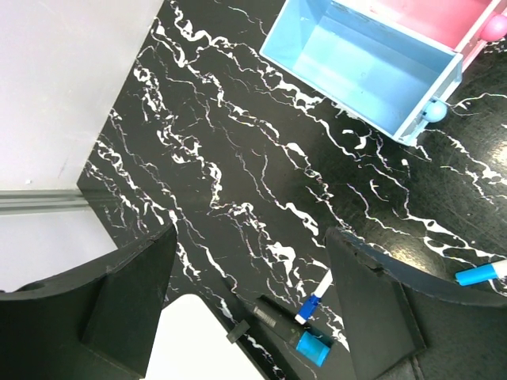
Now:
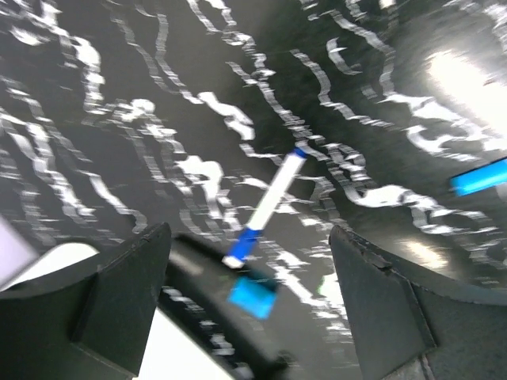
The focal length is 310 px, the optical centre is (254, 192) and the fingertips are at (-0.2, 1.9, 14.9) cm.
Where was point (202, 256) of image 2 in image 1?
[276, 313]
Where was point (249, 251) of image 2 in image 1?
[312, 313]
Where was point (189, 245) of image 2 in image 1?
[268, 304]
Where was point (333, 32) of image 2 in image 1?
[372, 176]
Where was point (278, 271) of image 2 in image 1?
[334, 330]
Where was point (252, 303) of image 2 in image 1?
[312, 353]
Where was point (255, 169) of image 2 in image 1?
[321, 255]
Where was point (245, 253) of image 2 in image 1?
[311, 314]
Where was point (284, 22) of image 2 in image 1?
[342, 167]
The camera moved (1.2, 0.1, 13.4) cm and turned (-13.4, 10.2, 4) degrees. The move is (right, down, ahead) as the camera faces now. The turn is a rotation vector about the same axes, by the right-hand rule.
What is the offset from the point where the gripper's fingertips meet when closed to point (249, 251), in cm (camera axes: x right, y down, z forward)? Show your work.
Same point in image 1: (312, 313)
Lens distortion: small
Corrected for the turn = (312, 313) rotated by (13.4, -10.2, -4) degrees = (259, 232)
Shift in y = 232 - 251 = -19 px
Pixels from centre = 232 - 192 = 40 px
Depth = (focal length * move down - pixels from centre * move ahead) / shift = (310 * 0.1 - 40 * 13.4) / (-19) = (31 - 536) / (-19) = -505 / (-19) = 26.6 cm
Right of the camera = (x - centre x) * depth / focal length = (249 - 254) * 26.6 / 310 = -0.4 cm
Down from the camera = (y - centre y) * depth / focal length = (251 - 192) * 26.6 / 310 = 5.1 cm
Offset = (right, down, depth) - fingertips = (-0.4, 5.1, 26.6) - (-0.2, 1.9, 14.9) = (-0.2, 3.2, 11.7) cm
If I closed now, would that point be between the fingertips? no
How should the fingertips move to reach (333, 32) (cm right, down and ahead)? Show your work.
Same point in image 1: (372, 176)
Lens distortion: small
Corrected for the turn = (372, 176) rotated by (13.4, -10.2, -4) degrees = (312, 97)
Shift in y = 97 - 32 = 65 px
Pixels from centre = 97 - 192 = -95 px
Depth = (focal length * move down - pixels from centre * move ahead) / shift = (310 * 0.1 - (-95) * 13.4) / 65 = (31 - (-1273)) / 65 = 1304 / 65 = 20.1 cm
Right of the camera ~ 5.1 cm
Down from the camera ~ -10.6 cm
Offset = (right, down, depth) - fingertips = (5.1, -10.6, 20.1) - (-0.2, 1.9, 14.9) = (5.3, -12.5, 5.2) cm
If I closed now, would that point be between the fingertips? no
